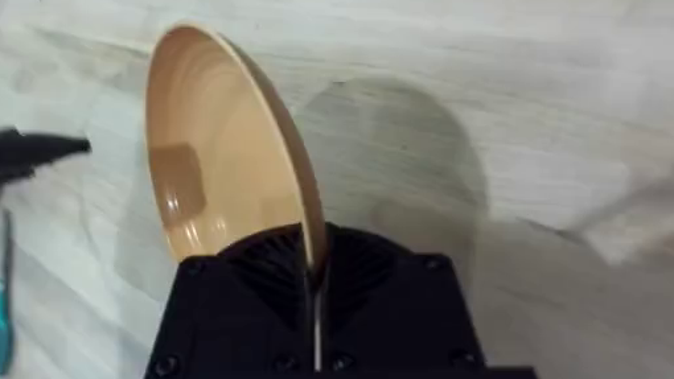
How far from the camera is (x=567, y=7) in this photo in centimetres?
29.0

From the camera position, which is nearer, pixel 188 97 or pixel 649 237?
pixel 188 97

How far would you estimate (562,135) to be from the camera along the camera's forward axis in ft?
0.94

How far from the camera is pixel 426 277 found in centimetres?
15.6

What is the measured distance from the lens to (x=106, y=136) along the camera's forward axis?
51.6 centimetres

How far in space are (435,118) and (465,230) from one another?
77 mm

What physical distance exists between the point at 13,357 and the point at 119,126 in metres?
0.34

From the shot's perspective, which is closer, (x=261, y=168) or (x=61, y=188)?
(x=261, y=168)

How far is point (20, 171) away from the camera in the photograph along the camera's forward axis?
295 millimetres

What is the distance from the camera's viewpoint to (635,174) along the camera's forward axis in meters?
0.27

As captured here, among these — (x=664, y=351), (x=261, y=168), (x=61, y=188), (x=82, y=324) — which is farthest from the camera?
(x=61, y=188)

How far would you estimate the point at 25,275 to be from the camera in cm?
58.2

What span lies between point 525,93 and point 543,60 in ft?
0.07

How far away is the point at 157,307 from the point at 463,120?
325 mm

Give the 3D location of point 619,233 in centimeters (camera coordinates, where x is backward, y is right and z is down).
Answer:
(-26.8, 15.1, 2.3)

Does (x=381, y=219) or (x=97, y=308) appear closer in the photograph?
(x=381, y=219)

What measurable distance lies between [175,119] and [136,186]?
265 millimetres

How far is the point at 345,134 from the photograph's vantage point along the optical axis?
1.183 ft

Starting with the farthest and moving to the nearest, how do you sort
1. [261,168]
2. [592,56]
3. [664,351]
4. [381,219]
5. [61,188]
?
[61,188] → [381,219] → [592,56] → [664,351] → [261,168]

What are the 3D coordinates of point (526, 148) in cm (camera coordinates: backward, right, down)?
(-29.5, 11.3, -2.4)

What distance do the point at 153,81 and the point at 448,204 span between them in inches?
7.59

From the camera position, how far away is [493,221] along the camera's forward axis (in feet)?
0.99

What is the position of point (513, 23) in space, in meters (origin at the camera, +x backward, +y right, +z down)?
(-0.305, 0.108, -0.103)
